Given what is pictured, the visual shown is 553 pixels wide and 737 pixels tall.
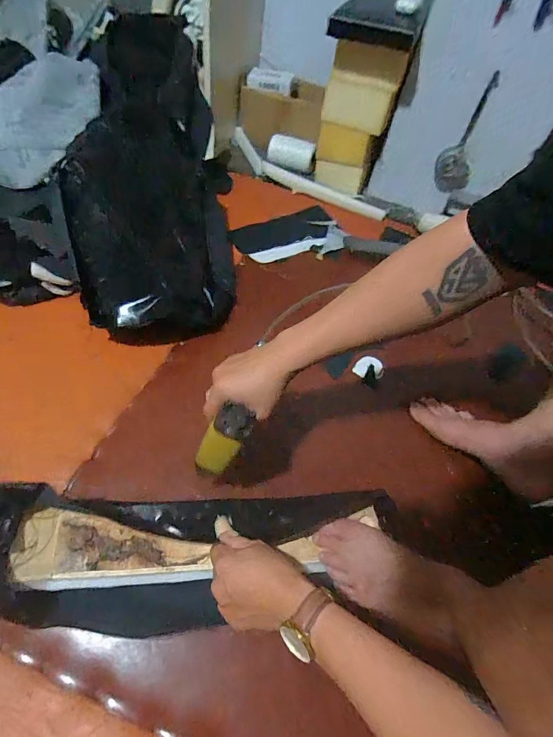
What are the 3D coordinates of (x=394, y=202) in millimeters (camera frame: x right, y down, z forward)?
(297, -423, 1023)

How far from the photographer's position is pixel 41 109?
0.82 meters

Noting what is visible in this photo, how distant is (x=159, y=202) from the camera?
2.659 feet

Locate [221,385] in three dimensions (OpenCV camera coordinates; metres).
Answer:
(-0.068, 0.021, 0.434)

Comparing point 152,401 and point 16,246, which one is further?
point 16,246

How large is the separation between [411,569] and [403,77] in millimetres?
965

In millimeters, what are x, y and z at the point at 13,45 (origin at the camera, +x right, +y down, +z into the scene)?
(-599, -727, 835)

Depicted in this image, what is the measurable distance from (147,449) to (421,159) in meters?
0.94

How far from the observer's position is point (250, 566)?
369 millimetres

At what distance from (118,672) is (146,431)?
0.31 metres

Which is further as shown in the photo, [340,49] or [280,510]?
[340,49]

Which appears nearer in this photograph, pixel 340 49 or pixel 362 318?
pixel 362 318

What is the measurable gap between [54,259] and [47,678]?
67.1cm

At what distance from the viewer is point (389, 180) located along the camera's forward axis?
39.64 inches

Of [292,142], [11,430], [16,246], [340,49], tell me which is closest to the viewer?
[11,430]

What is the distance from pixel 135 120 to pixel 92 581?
895 mm

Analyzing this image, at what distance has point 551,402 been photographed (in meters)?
0.56

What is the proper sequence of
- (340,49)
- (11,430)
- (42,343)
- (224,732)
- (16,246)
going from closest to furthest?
(224,732) → (11,430) → (42,343) → (16,246) → (340,49)

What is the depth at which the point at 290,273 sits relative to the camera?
85.5 centimetres

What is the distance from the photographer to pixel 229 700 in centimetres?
39.2

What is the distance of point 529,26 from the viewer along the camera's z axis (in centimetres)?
81.3

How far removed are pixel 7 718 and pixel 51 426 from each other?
1.227ft

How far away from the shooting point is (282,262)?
86.4cm
